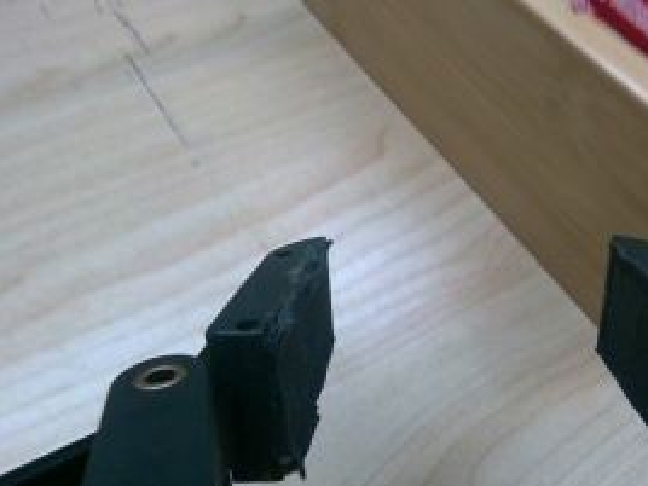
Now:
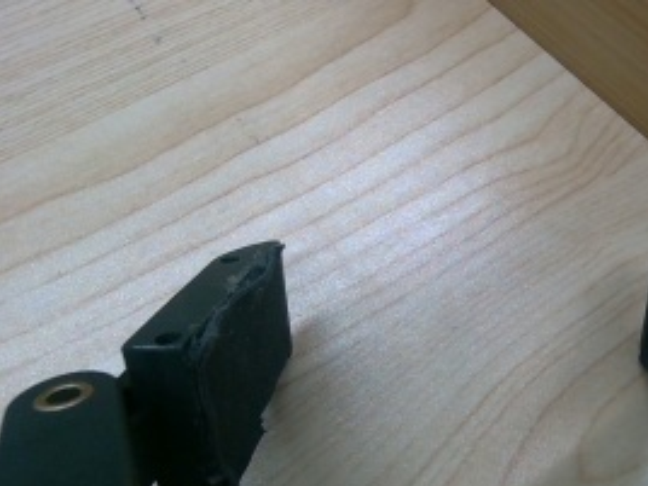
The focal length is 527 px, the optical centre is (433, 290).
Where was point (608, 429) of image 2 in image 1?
[491, 461]
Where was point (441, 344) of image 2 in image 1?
[385, 400]
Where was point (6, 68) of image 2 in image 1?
[81, 179]
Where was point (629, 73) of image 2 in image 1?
[525, 220]
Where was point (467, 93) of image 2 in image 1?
[417, 221]
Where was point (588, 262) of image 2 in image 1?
[489, 348]
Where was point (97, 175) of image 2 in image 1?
[149, 265]
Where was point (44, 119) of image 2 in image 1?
[110, 220]
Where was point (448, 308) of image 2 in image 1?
[392, 375]
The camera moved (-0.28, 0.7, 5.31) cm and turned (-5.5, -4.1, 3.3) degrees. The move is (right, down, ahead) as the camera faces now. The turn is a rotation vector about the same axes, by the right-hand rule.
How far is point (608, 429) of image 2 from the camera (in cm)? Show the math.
Match in image 1: (491, 461)
Lens distortion: small
Without the rotation = (491, 461) rotated by (5.5, 4.1, -3.3) degrees = (536, 404)
Parallax in x = 536 − 608 = -72 px
Pixels from centre = 536 − 433 = 103 px
Depth = (focal length × move right − pixels from centre × move ahead) ÷ parallax = (527 × (-0.28) − 103 × 5.31) ÷ (-72) = (-147.56 − 546.93) ÷ (-72) = -694.49 ÷ (-72) = 9.6 cm
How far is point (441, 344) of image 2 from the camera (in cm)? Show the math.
Match in image 1: (385, 400)
Lens distortion: small
Without the rotation = (385, 400) rotated by (5.5, 4.1, -3.3) degrees = (428, 349)
Parallax in x = 428 − 441 = -13 px
Pixels from centre = 428 − 433 = -5 px
Depth = (focal length × move right − pixels from centre × move ahead) ÷ parallax = (527 × (-0.28) − (-5) × 5.31) ÷ (-13) = (-147.56 − (-26.55)) ÷ (-13) = -121.01 ÷ (-13) = 9.3 cm
